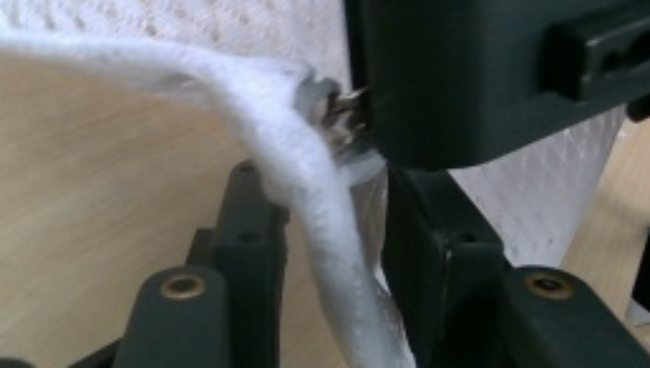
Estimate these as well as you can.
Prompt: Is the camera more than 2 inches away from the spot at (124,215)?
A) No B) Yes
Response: B) Yes

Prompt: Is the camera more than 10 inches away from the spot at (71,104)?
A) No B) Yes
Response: A) No

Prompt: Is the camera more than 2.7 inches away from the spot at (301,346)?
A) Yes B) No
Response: A) Yes

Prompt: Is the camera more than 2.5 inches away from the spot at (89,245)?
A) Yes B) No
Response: A) Yes

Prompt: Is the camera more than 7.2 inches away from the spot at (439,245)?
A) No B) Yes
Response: A) No

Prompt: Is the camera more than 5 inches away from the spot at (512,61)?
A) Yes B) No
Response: B) No

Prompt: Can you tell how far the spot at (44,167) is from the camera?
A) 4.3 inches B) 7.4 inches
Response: A) 4.3 inches

